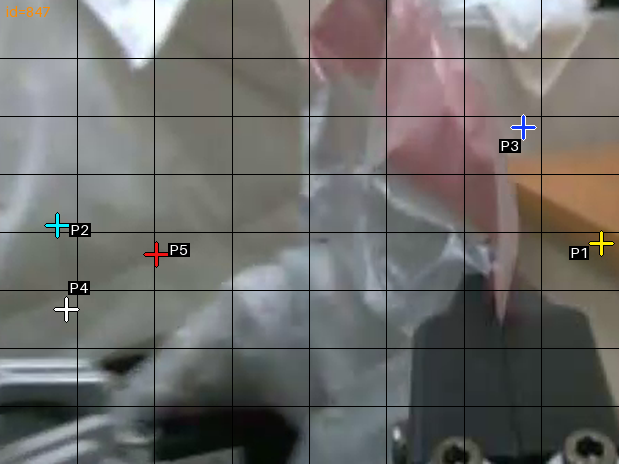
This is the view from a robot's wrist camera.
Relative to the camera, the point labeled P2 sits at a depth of 48 cm.
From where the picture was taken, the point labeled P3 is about 62 cm away.
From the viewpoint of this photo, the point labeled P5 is 51 cm away.
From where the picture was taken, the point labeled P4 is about 50 cm away.
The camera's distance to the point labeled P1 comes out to 38 cm.
